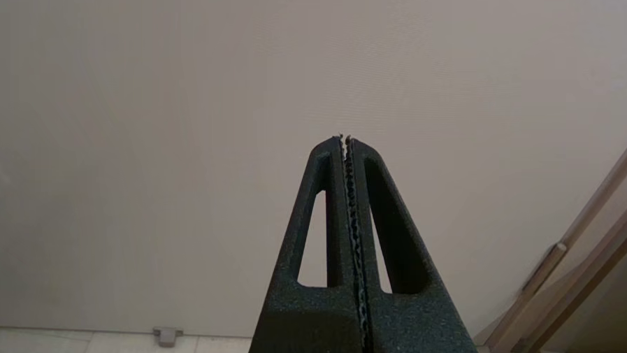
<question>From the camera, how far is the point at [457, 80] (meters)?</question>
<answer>0.509 metres</answer>
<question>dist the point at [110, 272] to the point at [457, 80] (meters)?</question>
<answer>0.602 metres</answer>
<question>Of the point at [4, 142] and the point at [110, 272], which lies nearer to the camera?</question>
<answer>the point at [4, 142]</answer>
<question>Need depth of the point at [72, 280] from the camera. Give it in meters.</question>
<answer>0.732 metres</answer>
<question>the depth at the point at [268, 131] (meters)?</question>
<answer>0.547 metres</answer>
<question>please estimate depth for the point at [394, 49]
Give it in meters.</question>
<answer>0.481 metres</answer>
